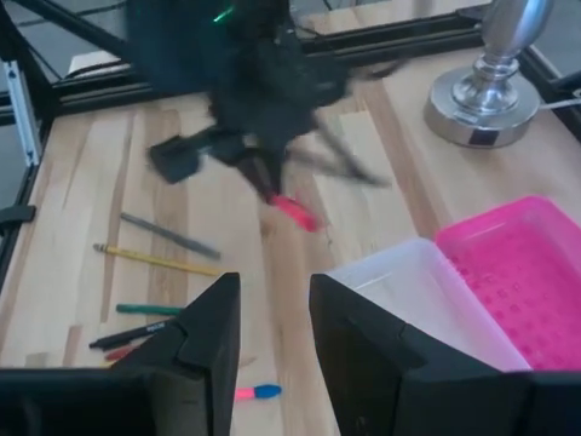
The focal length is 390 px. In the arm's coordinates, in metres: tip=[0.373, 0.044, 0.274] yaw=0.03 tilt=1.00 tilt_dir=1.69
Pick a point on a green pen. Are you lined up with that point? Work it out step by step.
Green pen: pixel (147, 309)
Where the gripper would land if lowered straight down: below the image
Gap right in the image ≈ -0.148 m
Gap up in the image ≈ 0.125 m
Image right, in the arm's axes = (cos(yaw), sin(yaw)) = (cos(0.03), sin(0.03)) = (1.000, 0.030)
Image up, in the arm's axes = (-sin(yaw), cos(yaw)) = (-0.030, 1.000)
Move = gap right × image right + gap up × image up = -0.148 × (1.000, 0.030) + 0.125 × (-0.030, 1.000) = (-0.152, 0.121) m
Target = tip + move = (0.373, 0.044) + (-0.152, 0.121) = (0.221, 0.165) m
Length of the move = √((-0.152)² + 0.121²) = 0.194 m
Lined up (within 0.02 m)? 0.194 ≥ 0.02, so no
